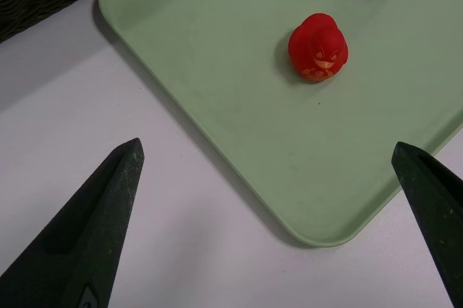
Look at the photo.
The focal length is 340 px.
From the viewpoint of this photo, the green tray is 293 mm away.
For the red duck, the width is 40 mm.
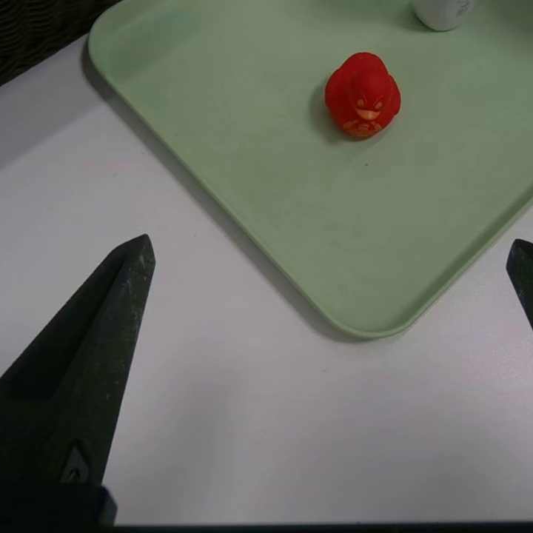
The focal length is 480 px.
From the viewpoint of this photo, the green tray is 288 mm away.
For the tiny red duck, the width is 41 mm.
